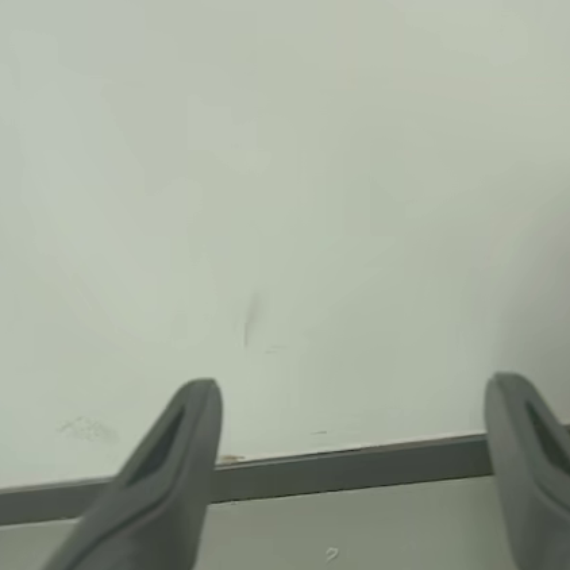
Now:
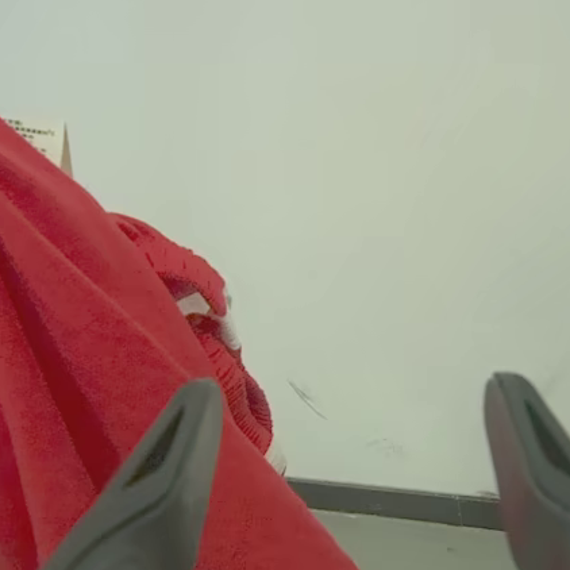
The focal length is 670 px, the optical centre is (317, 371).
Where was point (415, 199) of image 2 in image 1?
out of view
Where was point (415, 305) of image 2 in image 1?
[46, 225]
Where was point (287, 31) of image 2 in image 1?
out of view
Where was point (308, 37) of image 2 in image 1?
out of view
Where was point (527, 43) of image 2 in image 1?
out of view
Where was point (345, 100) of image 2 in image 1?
out of view
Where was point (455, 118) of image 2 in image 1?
out of view
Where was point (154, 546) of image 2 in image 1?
on the gripper
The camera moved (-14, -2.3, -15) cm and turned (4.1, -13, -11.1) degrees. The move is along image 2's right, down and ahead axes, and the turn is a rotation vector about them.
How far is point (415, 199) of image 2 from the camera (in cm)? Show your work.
In image 1: out of view, so can't triangulate
Estimated depth ≈ 53.0 cm
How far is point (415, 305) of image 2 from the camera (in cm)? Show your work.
In image 1: (46, 225)
Lens distortion: small
Without the rotation = (46, 225) rotated by (-4.1, 13, 11.1) degrees = (238, 250)
Parallax in x = 238 - 415 = -177 px
Pixels from centre = 238 - 317 = -79 px
Depth = (focal length · move right - pixels from centre · move ahead) / parallax = (670 · (-14) - (-79) · (-15)) / (-177) = (-9380 - 1185) / (-177) = -10565 / (-177) = 59.7 cm
